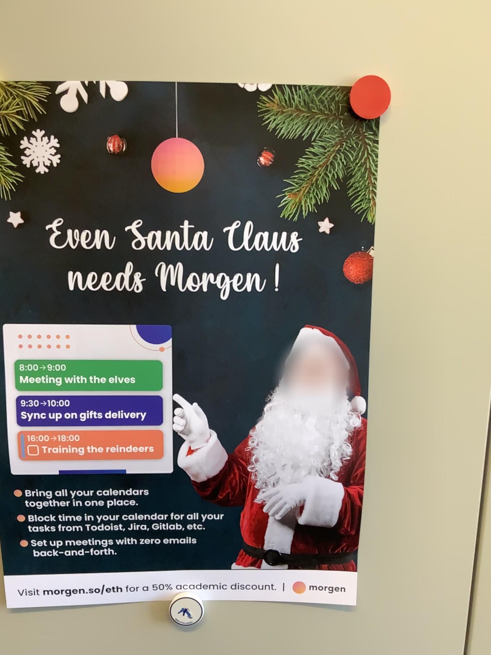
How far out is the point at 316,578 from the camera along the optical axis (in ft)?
1.61

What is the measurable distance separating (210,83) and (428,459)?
0.34 m

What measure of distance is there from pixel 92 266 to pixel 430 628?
0.43m

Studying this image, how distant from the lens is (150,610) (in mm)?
497

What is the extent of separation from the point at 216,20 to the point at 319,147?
0.12 meters

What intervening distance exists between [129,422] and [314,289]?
7.0 inches

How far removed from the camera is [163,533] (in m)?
0.48

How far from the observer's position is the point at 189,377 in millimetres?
440

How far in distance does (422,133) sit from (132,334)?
0.27 m

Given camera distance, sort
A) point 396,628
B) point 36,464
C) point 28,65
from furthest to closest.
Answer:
1. point 396,628
2. point 36,464
3. point 28,65

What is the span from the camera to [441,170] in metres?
0.43

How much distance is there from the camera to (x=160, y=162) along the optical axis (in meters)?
0.41

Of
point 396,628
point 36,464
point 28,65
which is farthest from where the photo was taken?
point 396,628

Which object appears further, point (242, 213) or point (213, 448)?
point (213, 448)

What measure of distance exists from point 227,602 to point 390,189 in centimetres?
37

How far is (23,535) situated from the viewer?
47 centimetres

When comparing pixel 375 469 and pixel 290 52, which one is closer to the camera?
pixel 290 52

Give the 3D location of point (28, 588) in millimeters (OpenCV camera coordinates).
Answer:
(-184, 221, 484)

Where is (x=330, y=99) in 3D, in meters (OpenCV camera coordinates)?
(0.06, -0.17, 0.41)

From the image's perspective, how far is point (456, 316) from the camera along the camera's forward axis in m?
0.45

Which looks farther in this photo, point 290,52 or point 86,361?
point 86,361

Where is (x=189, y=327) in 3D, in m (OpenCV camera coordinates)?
(-0.04, 0.00, 0.43)

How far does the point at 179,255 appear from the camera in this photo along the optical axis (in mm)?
422
